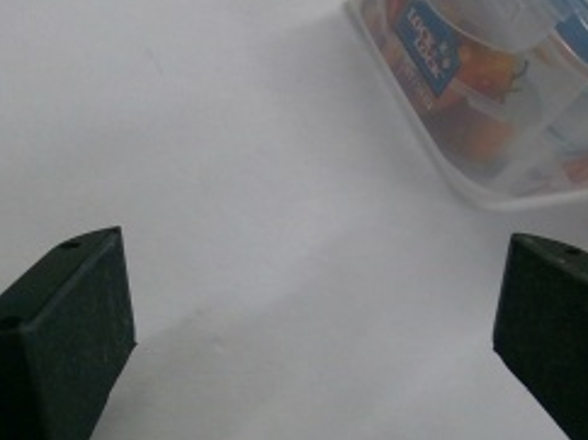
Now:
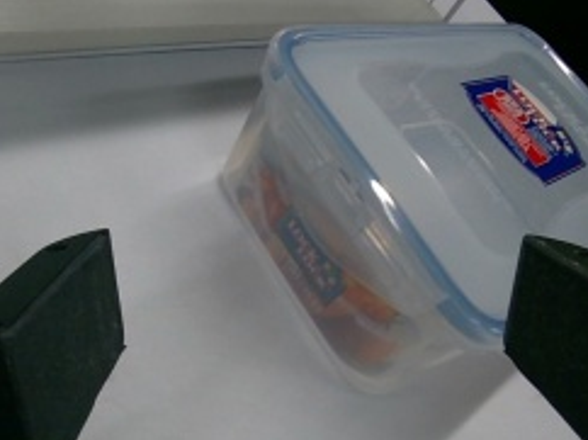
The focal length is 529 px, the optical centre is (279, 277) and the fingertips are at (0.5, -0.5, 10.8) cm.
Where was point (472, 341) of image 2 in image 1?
out of view
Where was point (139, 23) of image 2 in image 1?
out of view
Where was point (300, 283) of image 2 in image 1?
[413, 82]
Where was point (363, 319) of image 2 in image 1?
[475, 98]
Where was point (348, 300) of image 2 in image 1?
[462, 79]
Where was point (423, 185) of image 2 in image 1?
out of view
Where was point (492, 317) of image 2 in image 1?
out of view
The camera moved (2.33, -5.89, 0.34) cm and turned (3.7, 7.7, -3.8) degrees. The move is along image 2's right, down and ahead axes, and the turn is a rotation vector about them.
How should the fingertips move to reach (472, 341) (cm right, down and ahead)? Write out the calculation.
Match in image 1: out of view, so can't triangulate
Depth by eye ≈ 14.7 cm
Right of the camera = (x − centre x) × depth / focal length = (472 − 279) × 14.7 / 529 = 5.4 cm
Down from the camera = (y − centre y) × depth / focal length = (341 − 277) × 14.7 / 529 = 1.8 cm
From the fingertips = (right, down, depth) − fingertips = (5.4, 1.8, 14.7) − (0.5, -0.5, 10.8) = (4.9, 2.3, 3.9) cm
Between the fingers? no
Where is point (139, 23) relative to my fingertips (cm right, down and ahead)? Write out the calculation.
Match in image 1: out of view, so can't triangulate
Depth by eye ≈ 23.0 cm
Right of the camera = (x − centre x) × depth / focal length = (139 − 279) × 23.0 / 529 = -6.1 cm
Down from the camera = (y − centre y) × depth / focal length = (23 − 277) × 23.0 / 529 = -11.0 cm
From the fingertips = (right, down, depth) − fingertips = (-6.1, -11.0, 23.0) − (0.5, -0.5, 10.8) = (-6.6, -10.5, 12.2) cm
Between the fingers? no
